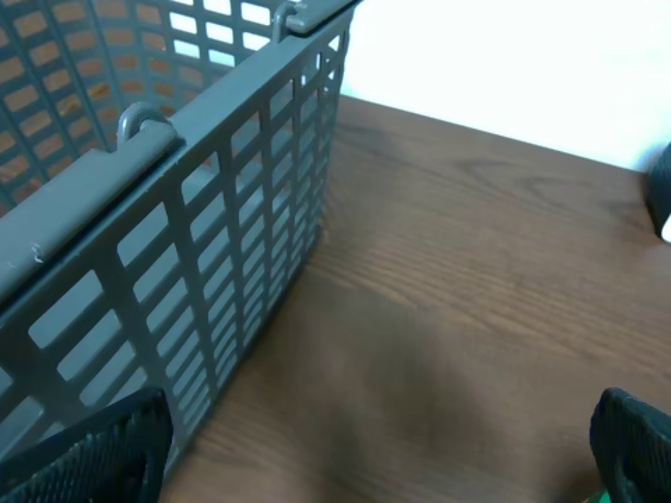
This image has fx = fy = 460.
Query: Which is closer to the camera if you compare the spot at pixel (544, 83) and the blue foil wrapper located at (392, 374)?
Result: Not in the image.
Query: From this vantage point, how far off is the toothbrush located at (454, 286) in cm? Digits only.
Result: No toothbrush visible.
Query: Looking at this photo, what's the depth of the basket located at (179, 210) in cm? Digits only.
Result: 18.3
